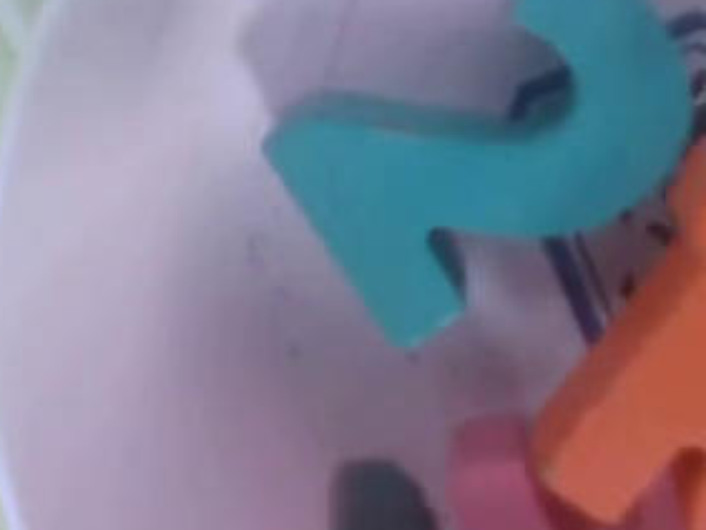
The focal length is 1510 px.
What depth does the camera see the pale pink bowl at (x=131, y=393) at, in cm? 16.3
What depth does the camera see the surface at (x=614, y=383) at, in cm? 15.7
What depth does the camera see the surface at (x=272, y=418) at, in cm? 17.6
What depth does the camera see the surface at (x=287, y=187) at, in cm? 16.9
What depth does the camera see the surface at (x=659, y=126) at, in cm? 16.2
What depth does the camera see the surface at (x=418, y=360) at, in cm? 18.0
